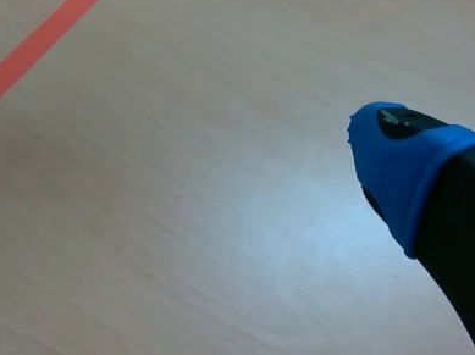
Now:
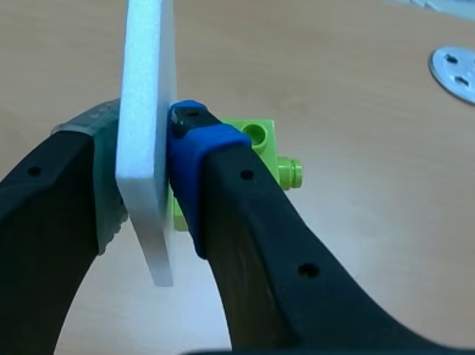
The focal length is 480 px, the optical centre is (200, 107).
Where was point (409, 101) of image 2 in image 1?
out of view
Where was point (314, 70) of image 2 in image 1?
out of view
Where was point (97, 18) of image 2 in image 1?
out of view
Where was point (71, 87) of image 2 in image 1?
out of view
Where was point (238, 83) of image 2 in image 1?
out of view
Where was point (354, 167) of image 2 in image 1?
out of view
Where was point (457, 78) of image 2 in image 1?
out of view
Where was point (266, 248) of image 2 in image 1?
on the gripper
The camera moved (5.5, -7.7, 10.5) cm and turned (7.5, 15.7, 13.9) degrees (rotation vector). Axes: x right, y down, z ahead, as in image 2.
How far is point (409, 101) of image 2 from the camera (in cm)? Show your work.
Same point in image 1: out of view, so can't triangulate
Depth ~ 42.7 cm
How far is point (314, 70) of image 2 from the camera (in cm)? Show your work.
Same point in image 1: out of view, so can't triangulate
Depth ~ 42.9 cm
